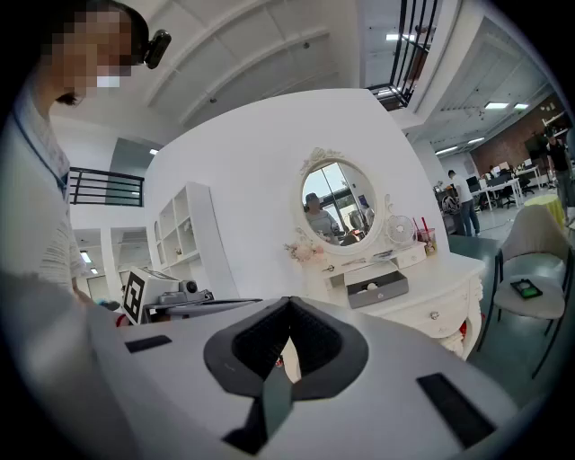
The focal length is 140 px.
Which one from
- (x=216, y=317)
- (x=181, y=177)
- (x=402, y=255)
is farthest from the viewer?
(x=181, y=177)

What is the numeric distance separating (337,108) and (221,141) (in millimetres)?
1160

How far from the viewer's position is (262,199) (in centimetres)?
103.8

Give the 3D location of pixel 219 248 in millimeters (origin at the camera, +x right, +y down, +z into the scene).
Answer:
(-648, 161, 1158)

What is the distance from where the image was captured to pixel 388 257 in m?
0.579

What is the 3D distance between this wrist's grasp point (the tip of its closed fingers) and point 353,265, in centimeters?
75.1

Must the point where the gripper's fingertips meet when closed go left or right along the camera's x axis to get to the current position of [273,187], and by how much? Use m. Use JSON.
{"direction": "left", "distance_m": 0.120}

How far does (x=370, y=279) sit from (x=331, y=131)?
0.978 m

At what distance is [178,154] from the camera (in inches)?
58.32

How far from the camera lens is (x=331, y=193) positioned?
0.870m

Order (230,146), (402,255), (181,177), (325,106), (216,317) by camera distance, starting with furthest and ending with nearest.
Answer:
(181,177)
(230,146)
(325,106)
(402,255)
(216,317)

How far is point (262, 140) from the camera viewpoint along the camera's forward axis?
1.021 metres

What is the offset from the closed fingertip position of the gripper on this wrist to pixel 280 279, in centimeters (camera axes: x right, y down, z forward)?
(-6.7, 33.2, 92.1)

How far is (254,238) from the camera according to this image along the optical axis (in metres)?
1.083

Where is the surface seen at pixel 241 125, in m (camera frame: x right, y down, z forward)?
(-0.488, -1.054, 1.105)

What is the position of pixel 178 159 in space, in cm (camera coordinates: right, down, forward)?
(-159.6, -102.2, 147.4)

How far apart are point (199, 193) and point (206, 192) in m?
0.090

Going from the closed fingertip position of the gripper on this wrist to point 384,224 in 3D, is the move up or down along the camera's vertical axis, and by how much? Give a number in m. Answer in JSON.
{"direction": "up", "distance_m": 0.094}

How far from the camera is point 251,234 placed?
1093mm

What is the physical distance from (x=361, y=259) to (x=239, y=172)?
3.887 ft

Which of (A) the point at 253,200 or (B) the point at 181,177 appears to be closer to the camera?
(A) the point at 253,200

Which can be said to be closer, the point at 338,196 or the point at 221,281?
the point at 338,196

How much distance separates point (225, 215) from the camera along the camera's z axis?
117.8cm

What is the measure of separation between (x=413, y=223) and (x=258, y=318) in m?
0.965

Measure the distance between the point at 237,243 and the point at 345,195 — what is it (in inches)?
37.21

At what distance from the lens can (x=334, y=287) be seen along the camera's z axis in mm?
723
